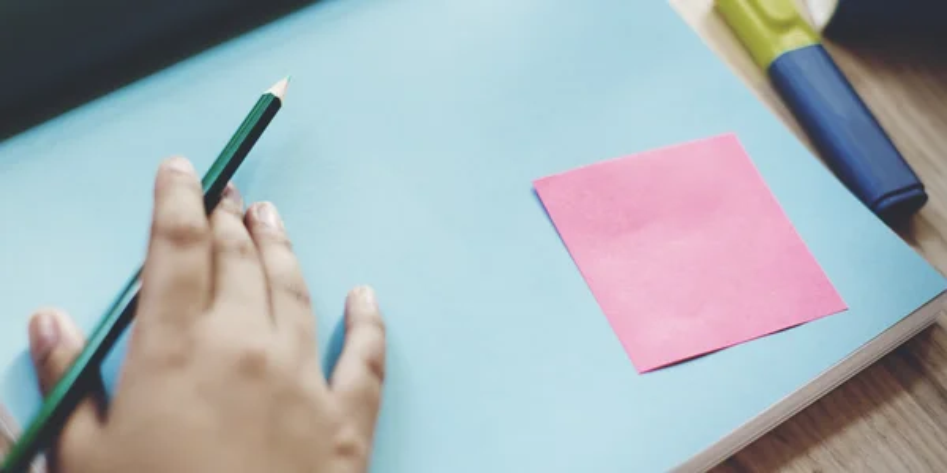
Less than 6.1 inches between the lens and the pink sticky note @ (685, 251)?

nope

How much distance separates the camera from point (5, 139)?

That's 14.3 inches.

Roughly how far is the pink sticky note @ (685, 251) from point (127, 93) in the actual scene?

Around 7.1 inches.

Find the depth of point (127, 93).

I'd estimate 14.8 inches.

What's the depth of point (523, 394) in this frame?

Around 13.3 inches.

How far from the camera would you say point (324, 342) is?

13.3 inches.

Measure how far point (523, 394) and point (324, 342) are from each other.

Roughly 2.3 inches.

